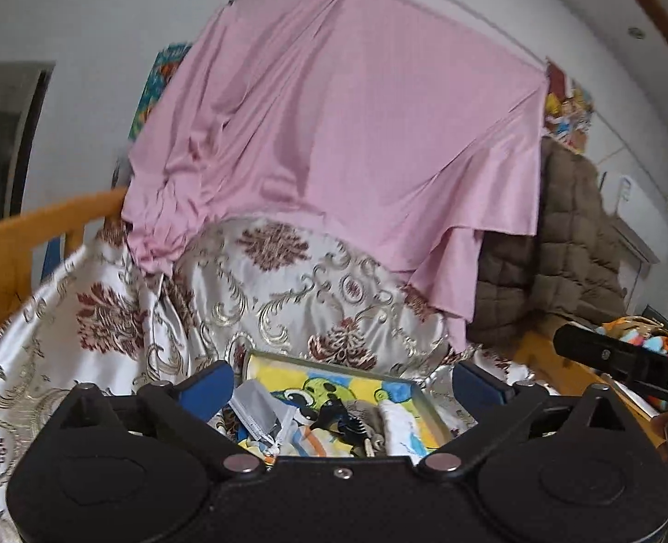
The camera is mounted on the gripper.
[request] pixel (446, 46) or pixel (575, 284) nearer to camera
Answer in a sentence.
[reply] Of pixel (446, 46) and pixel (575, 284), the camera is closer to pixel (575, 284).
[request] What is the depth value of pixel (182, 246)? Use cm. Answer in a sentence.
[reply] Pixel (182, 246) is at a depth of 76.3 cm.
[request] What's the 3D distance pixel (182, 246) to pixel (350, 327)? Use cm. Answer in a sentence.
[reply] The estimated distance from pixel (350, 327) to pixel (182, 246) is 43.4 cm.
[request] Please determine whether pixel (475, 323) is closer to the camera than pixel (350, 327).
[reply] No
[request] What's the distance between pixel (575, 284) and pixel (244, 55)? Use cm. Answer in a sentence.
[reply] The straight-line distance between pixel (575, 284) and pixel (244, 55) is 119.0 cm.
